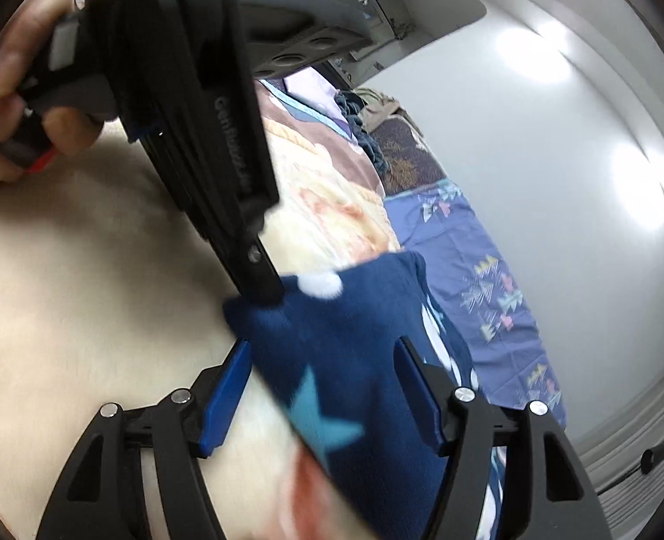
Using depth, how far is the point at (426, 99) from the point at (434, 126), in m? Roughly is fine.
=> 0.2
Measure how far the point at (416, 125) and the point at (523, 169) are from each other. Give it in m. Roughly is fine.
=> 0.6
Tell me how far into the scene the point at (426, 99) sits, measured from the camera. Give it in m. Roughly is fine.
=> 1.3
